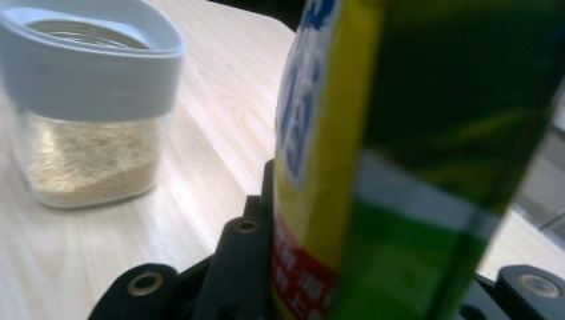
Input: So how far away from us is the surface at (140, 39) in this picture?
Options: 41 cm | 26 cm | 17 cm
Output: 17 cm
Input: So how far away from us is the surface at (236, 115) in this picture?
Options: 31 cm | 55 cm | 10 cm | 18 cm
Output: 31 cm
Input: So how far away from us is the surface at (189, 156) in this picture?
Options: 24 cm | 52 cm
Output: 24 cm
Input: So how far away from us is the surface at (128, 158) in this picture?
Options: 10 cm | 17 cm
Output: 17 cm
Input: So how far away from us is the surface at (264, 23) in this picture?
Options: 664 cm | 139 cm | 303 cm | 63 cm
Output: 63 cm
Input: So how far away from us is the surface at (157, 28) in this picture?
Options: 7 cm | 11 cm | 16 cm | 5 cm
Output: 16 cm
